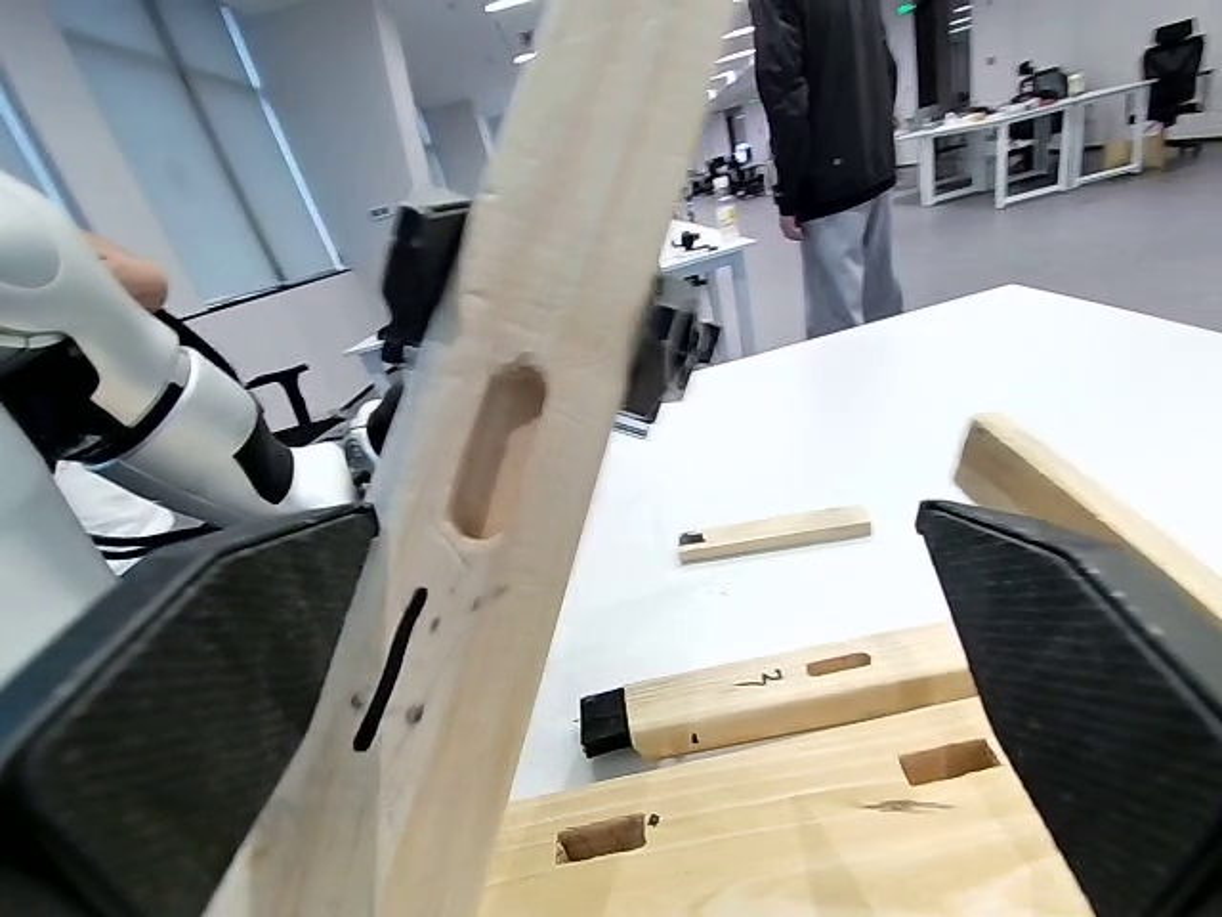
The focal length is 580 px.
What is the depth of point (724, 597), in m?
0.376
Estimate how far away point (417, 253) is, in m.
0.114
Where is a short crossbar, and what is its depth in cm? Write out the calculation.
Position in the image: (774, 537)
Opposite edges: (679, 548), (869, 520)
Span in pixels = sqrt((869 - 679)^2 + (548 - 520)^2) = 192 px
Physical span: about 13.3 cm
Depth = focal length * physical span / span in pixels = 580 * 13.3 / 192 = 40.2 cm
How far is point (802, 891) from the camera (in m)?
0.192
